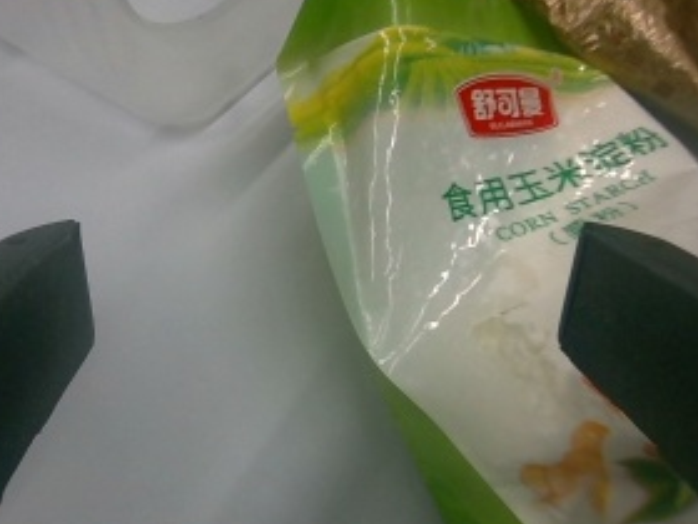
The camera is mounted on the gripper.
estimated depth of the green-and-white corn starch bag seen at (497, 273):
14.5 cm
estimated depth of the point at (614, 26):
22.2 cm
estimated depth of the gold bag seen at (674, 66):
21.9 cm
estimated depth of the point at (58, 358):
7.9 cm
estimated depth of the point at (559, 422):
12.5 cm
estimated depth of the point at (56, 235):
8.3 cm
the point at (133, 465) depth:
13.8 cm
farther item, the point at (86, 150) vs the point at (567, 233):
The point at (86, 150)
